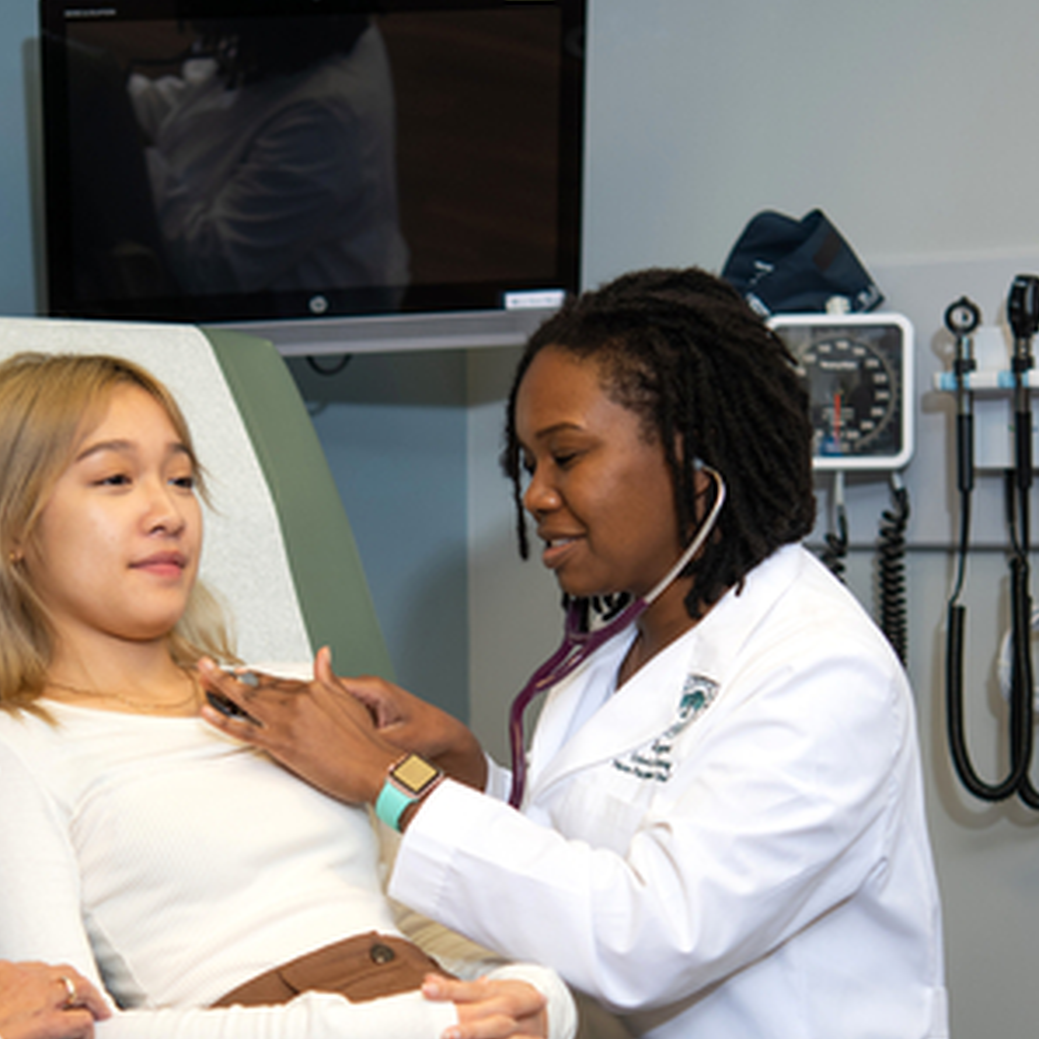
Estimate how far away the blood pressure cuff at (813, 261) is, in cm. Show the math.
Endpoints: (721, 274), (865, 268)
Actual span ~ 16.0 cm
Span in pixels = sqrt((865 - 721)**2 + (274 - 268)**2) = 144 px
Focal length ~ 1950 px
Depth = focal length * actual span / span in pixels = 1950 * 16.0 / 144 = 216.7 cm
